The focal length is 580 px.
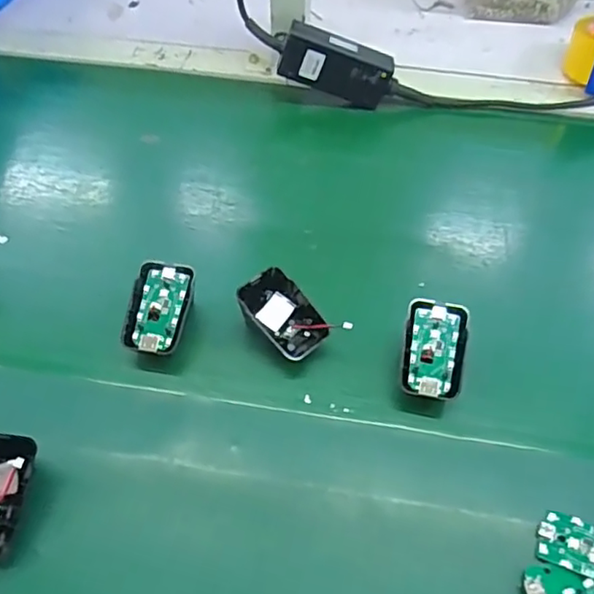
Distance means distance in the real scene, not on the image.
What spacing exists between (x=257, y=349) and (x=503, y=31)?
56.6cm

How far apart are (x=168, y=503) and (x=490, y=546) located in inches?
7.83

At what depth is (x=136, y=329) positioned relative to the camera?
427 mm

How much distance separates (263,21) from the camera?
24.15 inches

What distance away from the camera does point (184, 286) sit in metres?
0.439

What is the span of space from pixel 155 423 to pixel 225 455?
0.055m

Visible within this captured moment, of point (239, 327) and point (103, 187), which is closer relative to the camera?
point (239, 327)

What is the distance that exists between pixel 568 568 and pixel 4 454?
1.117ft

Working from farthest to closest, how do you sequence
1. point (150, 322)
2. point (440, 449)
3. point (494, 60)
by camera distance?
point (494, 60), point (150, 322), point (440, 449)

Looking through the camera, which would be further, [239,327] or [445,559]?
[239,327]

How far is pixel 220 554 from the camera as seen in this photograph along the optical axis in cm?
34.3

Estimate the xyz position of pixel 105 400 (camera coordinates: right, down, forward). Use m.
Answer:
(-0.137, 0.074, 0.414)

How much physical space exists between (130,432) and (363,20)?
0.605m

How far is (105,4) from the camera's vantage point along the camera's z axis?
779mm

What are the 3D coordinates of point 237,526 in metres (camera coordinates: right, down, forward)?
(-0.036, 0.139, 0.350)

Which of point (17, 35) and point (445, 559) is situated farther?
point (17, 35)

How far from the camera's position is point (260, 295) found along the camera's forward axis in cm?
43.2

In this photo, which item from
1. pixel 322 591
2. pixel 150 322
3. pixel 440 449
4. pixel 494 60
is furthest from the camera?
pixel 494 60

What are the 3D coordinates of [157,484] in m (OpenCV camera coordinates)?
(-0.089, 0.121, 0.372)

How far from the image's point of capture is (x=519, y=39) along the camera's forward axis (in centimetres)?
73.5

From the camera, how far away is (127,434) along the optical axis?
0.397m

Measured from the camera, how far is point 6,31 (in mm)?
723

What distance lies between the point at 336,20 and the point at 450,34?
0.146m
